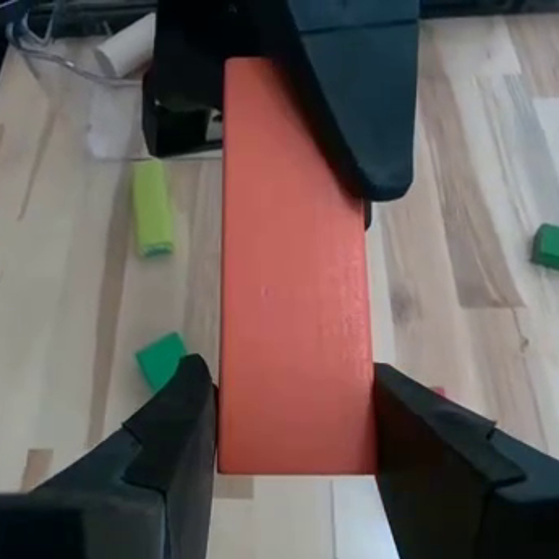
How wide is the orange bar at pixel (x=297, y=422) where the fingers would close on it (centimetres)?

The orange bar at pixel (x=297, y=422): about 2.8 centimetres.

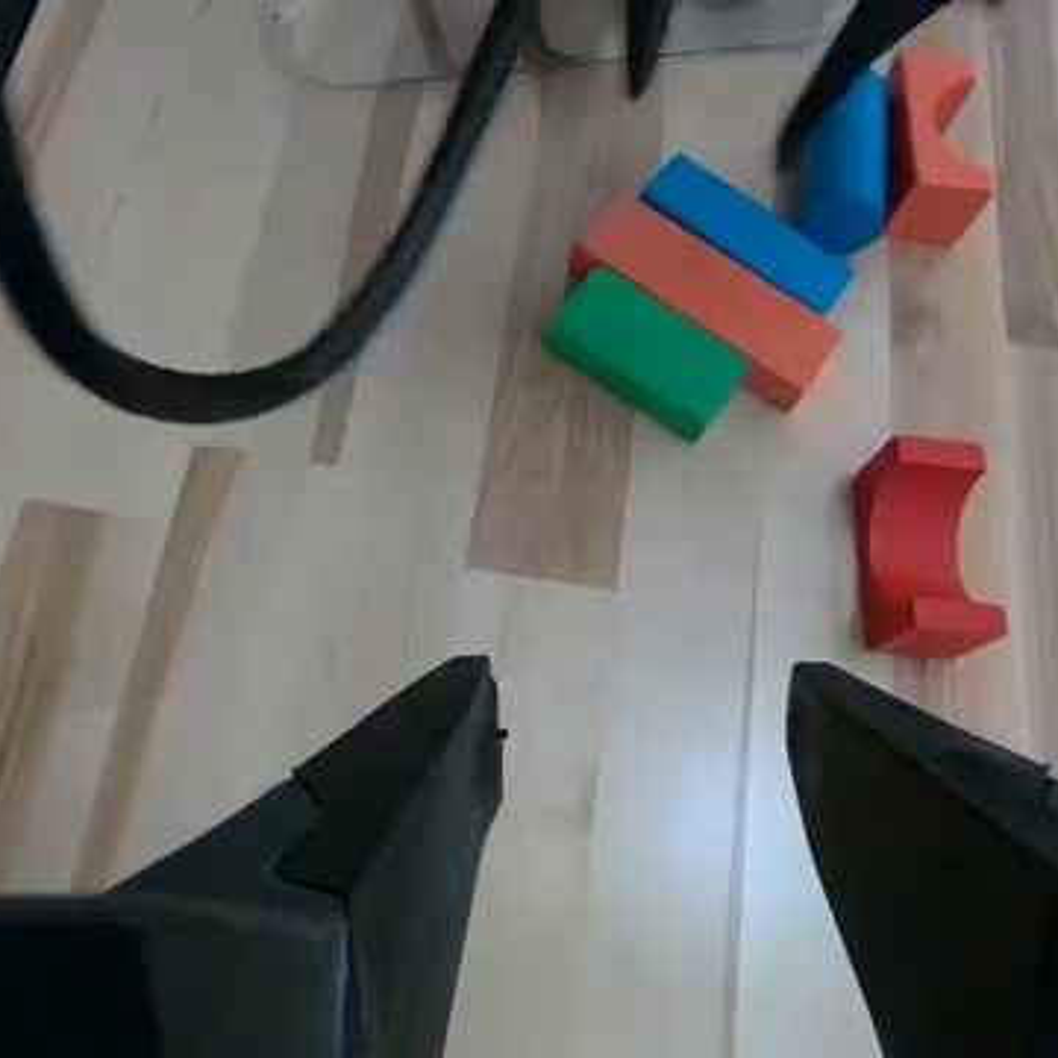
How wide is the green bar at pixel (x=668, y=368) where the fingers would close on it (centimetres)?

The green bar at pixel (x=668, y=368): about 3.2 centimetres.

